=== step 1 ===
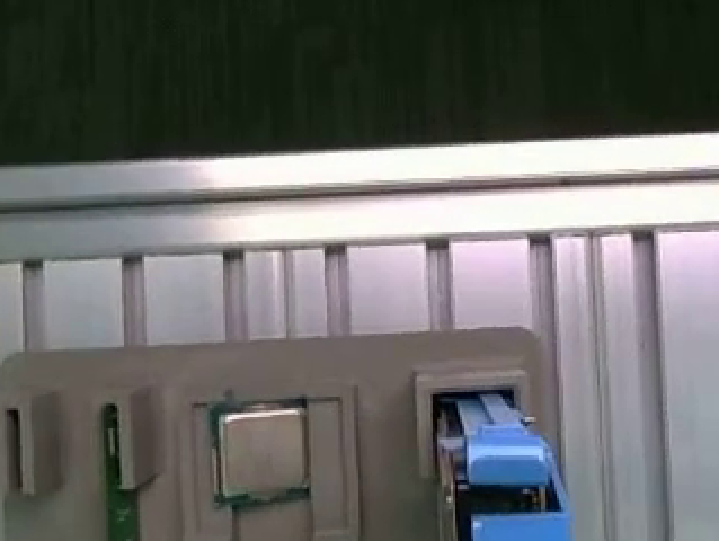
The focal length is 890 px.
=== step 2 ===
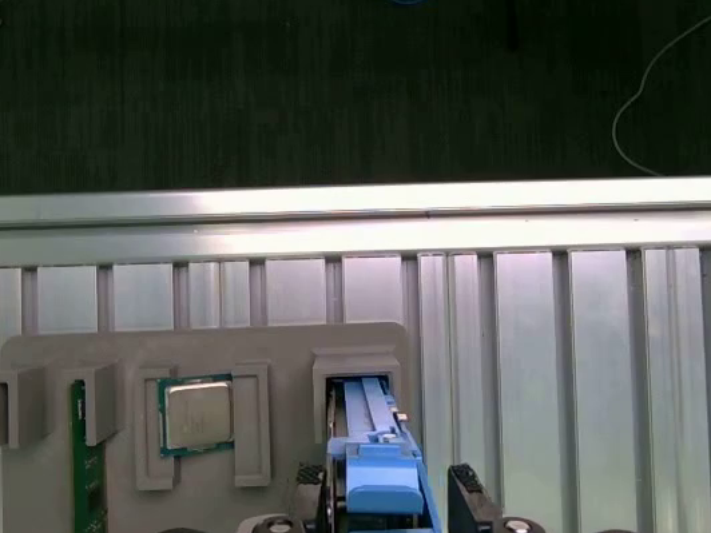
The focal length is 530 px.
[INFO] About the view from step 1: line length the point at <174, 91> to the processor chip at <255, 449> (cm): 93.1
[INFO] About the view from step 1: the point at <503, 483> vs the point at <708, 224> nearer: point at <503, 483>
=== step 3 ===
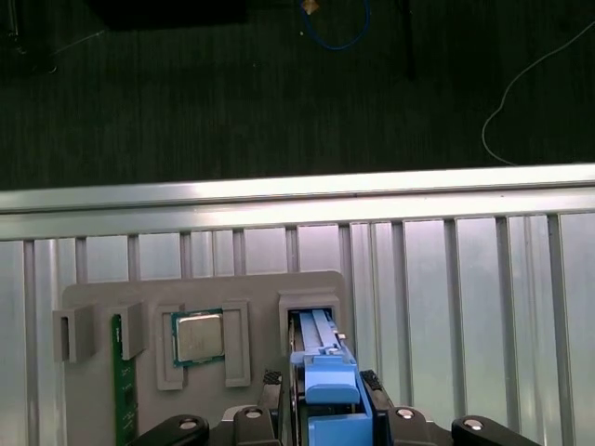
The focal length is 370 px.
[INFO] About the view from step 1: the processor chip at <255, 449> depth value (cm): 32.9
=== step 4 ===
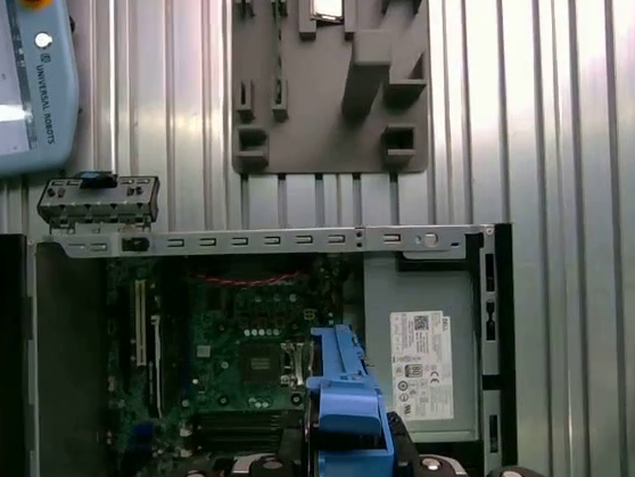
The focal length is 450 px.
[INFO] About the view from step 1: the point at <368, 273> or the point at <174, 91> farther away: point at <174, 91>
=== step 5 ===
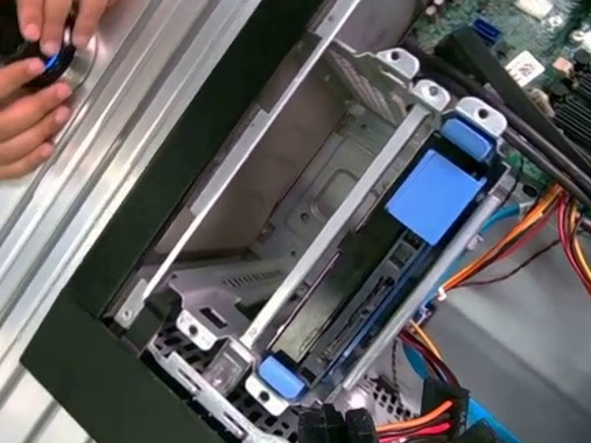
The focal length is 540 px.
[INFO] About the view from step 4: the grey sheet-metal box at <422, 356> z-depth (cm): 31.9
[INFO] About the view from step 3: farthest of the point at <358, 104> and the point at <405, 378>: point at <358, 104>
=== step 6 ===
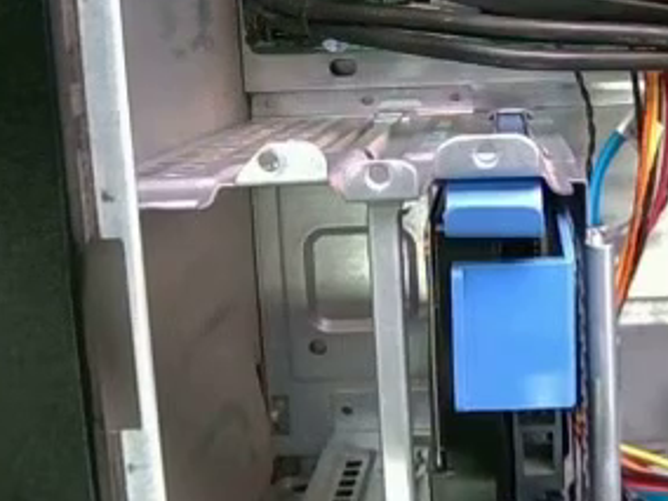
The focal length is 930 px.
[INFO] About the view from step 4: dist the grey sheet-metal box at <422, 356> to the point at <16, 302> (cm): 28.6
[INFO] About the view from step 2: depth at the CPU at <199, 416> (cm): 25.5
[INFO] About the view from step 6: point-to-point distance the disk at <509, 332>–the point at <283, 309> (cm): 17.4
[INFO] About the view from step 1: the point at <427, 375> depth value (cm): 31.2
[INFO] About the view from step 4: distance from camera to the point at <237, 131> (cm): 43.6
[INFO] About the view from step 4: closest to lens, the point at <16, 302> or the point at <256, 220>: point at <16, 302>
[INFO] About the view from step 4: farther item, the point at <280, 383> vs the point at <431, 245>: point at <280, 383>
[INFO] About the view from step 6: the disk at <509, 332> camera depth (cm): 15.8
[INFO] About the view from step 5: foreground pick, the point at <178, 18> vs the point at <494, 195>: point at <494, 195>
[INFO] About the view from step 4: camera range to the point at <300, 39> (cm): 47.5
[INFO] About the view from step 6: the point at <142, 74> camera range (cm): 22.8
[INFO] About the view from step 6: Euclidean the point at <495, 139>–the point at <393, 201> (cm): 2.0
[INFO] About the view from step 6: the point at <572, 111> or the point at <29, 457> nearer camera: point at <29, 457>
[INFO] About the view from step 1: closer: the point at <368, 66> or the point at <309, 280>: point at <309, 280>
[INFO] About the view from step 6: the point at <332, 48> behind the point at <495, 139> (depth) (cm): 14.3
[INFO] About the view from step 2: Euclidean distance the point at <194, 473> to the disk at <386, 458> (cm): 16.8
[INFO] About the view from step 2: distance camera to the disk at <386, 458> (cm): 13.1
